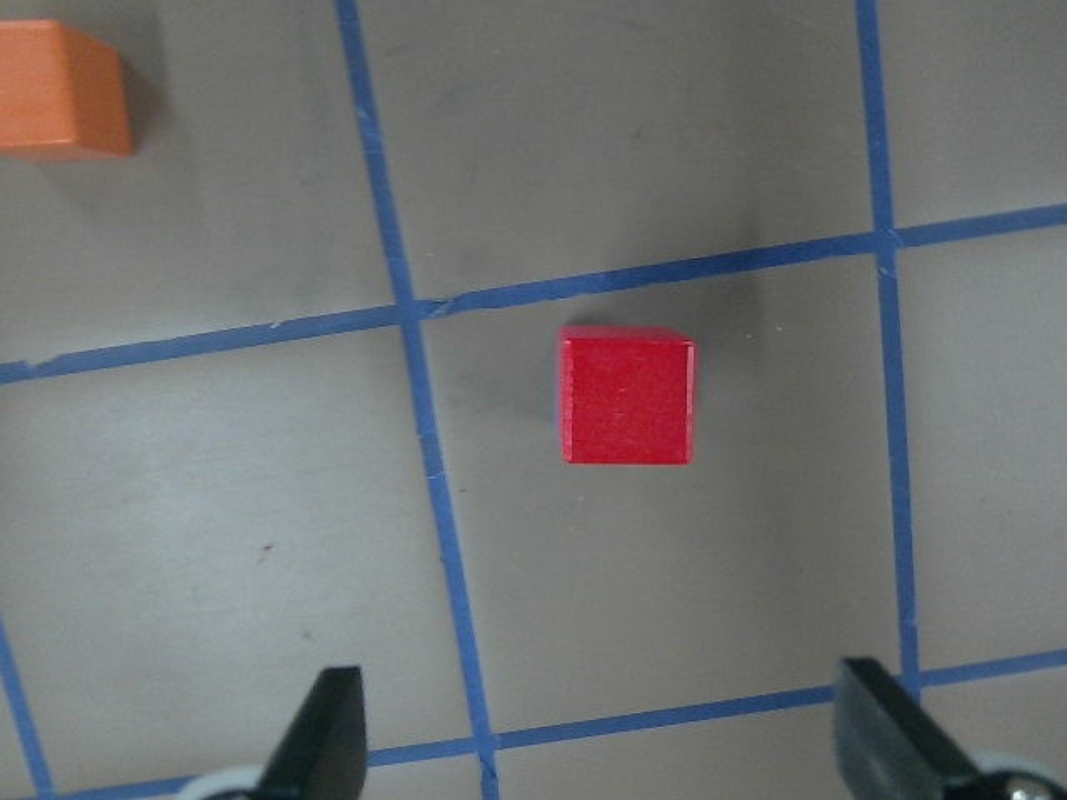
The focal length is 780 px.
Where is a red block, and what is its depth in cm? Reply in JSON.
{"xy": [627, 379], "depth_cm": 33.6}
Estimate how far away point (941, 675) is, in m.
0.447
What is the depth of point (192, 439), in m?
0.423
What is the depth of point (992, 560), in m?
0.436
